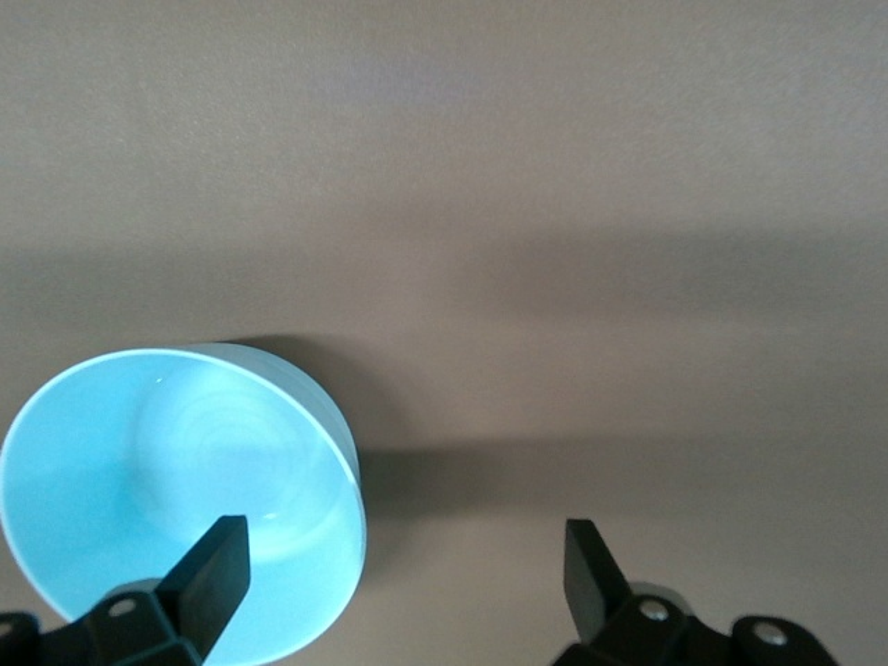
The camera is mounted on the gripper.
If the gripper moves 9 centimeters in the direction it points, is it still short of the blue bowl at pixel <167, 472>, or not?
no
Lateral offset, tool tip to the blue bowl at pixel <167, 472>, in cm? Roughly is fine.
10 to the left
